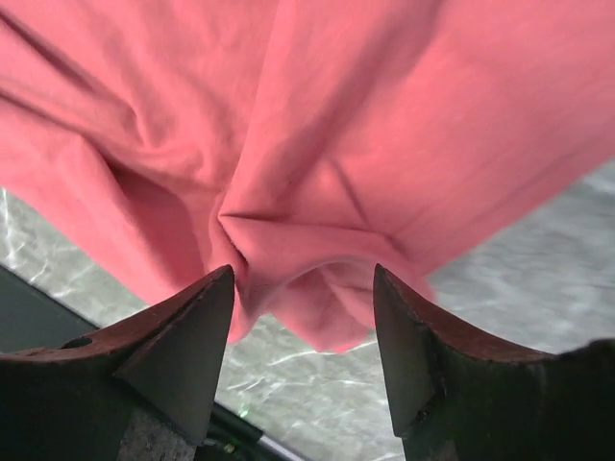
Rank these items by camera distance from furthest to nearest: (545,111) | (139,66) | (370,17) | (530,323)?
(530,323)
(139,66)
(545,111)
(370,17)

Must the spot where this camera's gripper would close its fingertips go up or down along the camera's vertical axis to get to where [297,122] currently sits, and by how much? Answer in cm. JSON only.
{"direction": "up", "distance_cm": 6.8}

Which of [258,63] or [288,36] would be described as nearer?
[288,36]

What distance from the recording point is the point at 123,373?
65 millimetres

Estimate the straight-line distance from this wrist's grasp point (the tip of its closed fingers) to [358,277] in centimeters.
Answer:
6.7

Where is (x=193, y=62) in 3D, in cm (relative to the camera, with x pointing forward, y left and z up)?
(20.3, 6.6, 9.0)

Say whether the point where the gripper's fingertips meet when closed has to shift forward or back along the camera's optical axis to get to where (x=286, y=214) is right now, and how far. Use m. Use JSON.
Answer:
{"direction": "forward", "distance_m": 0.063}

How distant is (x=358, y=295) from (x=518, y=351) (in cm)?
14.5

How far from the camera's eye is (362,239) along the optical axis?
8.23 inches

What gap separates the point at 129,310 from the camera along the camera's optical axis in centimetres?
30.9

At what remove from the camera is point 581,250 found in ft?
0.670

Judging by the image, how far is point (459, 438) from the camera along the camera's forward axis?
0.065 m

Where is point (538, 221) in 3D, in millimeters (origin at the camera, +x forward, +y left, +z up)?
(202, -121, 4)

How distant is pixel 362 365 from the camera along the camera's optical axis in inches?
10.97

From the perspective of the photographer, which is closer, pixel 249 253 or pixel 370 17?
pixel 370 17

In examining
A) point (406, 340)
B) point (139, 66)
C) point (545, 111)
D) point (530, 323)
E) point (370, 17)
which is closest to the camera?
point (406, 340)

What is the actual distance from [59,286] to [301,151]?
0.259m

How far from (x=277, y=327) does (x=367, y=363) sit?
2.82 inches

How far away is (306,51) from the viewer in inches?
6.38

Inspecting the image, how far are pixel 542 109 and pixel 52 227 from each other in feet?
1.086

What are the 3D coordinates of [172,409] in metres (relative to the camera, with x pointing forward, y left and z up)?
(0.087, 0.033, -0.042)

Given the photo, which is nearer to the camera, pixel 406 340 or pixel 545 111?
pixel 406 340

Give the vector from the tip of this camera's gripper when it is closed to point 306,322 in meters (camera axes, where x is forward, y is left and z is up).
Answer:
(0.078, 0.000, -0.038)

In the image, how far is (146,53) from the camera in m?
0.203

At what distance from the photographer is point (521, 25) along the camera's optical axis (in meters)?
0.165

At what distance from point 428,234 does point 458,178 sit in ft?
0.123

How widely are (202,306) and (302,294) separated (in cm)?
11.1
